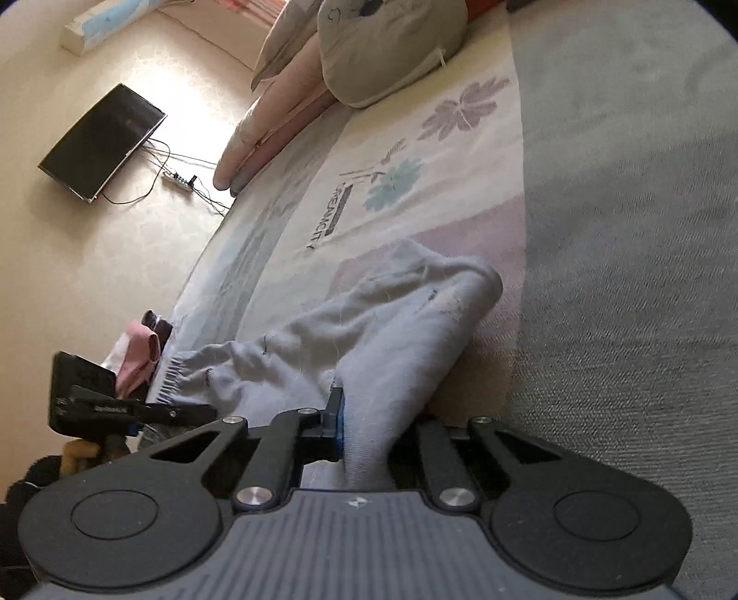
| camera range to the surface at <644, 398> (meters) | 0.08 |
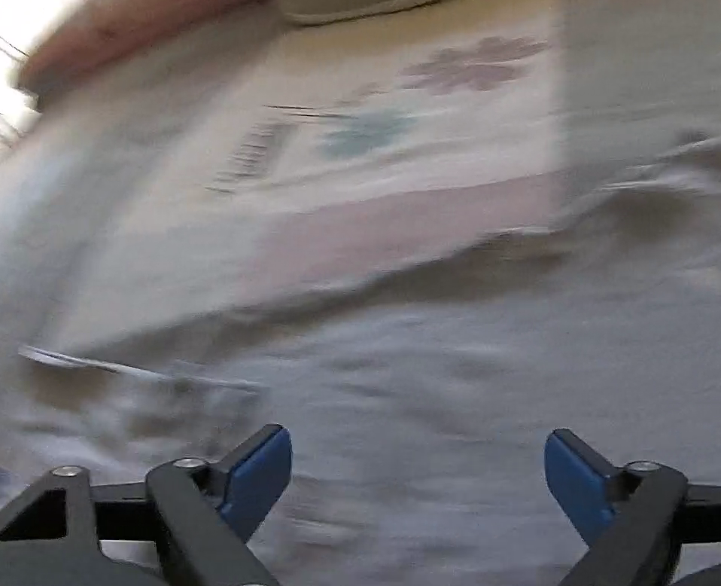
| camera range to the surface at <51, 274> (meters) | 0.43 |
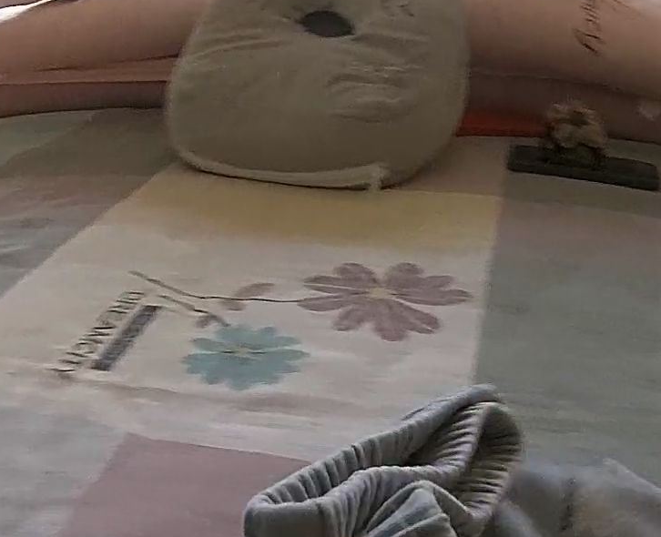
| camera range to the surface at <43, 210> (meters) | 0.62 |
